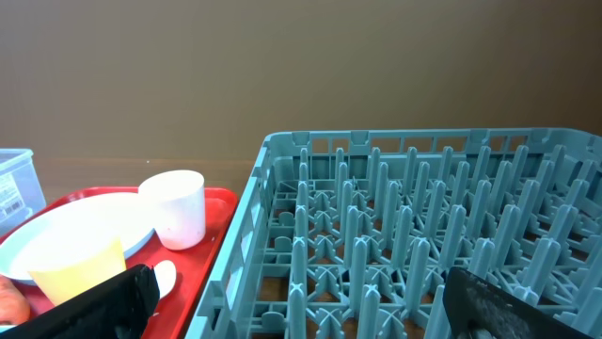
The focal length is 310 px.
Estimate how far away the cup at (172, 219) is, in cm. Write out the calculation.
Real size ≈ 9.8 cm
Opposite edges: (170, 172), (174, 250)
Apparent size = √((174 - 170)² + (250 - 172)²) = 78 px
Distance = focal length · real size / apparent size = 310 · 9.8 / 78 = 38.9 cm
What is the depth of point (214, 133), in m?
0.64
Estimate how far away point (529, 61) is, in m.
0.54
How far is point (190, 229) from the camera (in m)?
0.37
